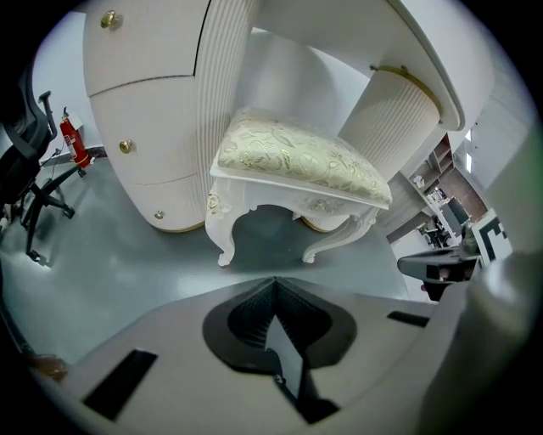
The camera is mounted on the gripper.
(1) Compared with the stool seen at (296, 161), is the point at (175, 280) farther from the camera? (Y/N)
Solution: Y
(2) Work out whether the point at (223, 184) or the point at (362, 209) is the more distant one.
Solution: the point at (362, 209)
(3) Tell me how far into the scene the point at (286, 223) sits, measured from the camera.
Solution: 0.603 metres
(4) For this photo, is the point at (245, 150) or the point at (231, 189) closer to the camera?
Solution: the point at (245, 150)
